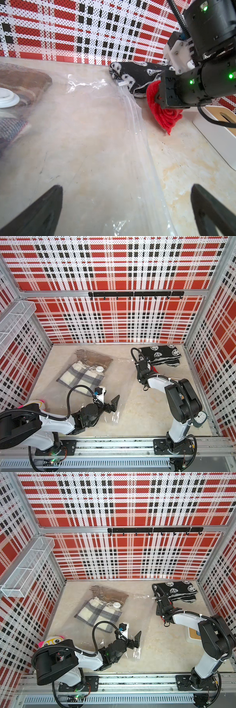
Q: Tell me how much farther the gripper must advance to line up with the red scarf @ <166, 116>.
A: 22.7 centimeters
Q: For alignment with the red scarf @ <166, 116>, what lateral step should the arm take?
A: right 10.2 centimeters
